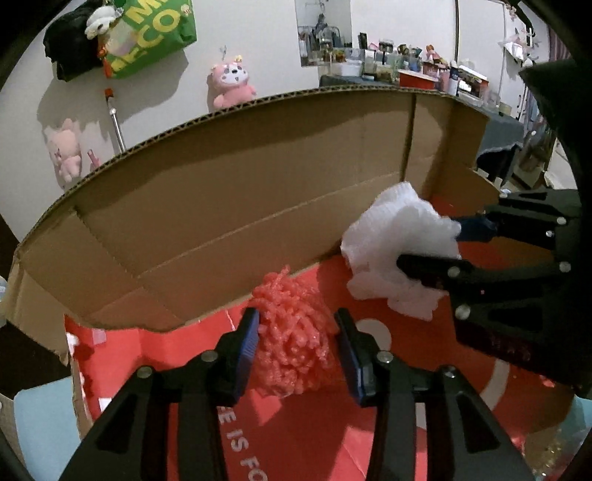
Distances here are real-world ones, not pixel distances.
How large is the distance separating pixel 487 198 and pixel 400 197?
0.103 m

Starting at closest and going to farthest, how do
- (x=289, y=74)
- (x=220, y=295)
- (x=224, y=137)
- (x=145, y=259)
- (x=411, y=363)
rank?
1. (x=224, y=137)
2. (x=145, y=259)
3. (x=411, y=363)
4. (x=220, y=295)
5. (x=289, y=74)

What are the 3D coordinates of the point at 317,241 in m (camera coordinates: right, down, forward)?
(0.016, -0.011, 0.171)

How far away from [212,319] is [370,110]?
0.185 meters

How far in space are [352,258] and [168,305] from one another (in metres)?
0.134

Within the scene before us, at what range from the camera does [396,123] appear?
0.121m

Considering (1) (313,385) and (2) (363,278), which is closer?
(1) (313,385)

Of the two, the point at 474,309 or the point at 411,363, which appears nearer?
the point at 474,309

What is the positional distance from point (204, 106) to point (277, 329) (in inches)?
38.09

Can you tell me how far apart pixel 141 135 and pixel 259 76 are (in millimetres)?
546

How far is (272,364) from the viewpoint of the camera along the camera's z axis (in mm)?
101

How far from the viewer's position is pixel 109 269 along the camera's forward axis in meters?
0.098

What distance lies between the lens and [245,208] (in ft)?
0.396

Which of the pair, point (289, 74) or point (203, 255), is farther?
point (289, 74)

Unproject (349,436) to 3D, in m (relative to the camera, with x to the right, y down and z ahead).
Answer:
(0.034, 0.113, 0.108)

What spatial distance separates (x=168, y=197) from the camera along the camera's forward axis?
93 mm

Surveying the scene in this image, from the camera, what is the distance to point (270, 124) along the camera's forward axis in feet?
0.305

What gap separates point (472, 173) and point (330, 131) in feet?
0.491

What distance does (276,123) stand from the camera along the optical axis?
94 mm

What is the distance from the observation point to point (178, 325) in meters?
0.162

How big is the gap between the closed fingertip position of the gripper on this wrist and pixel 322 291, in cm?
5.0

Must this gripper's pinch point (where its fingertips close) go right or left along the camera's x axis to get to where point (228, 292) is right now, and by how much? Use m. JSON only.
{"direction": "left", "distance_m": 0.051}

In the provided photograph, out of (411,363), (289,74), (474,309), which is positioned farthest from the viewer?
(289,74)

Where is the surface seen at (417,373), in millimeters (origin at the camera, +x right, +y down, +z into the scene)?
(44, 42, 66)

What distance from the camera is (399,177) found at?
0.527 feet

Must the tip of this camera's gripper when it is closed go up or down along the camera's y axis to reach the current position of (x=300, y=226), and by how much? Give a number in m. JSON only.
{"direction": "up", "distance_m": 0.055}

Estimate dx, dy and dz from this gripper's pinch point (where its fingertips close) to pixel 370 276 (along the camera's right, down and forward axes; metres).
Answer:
(0.048, -0.022, 0.011)
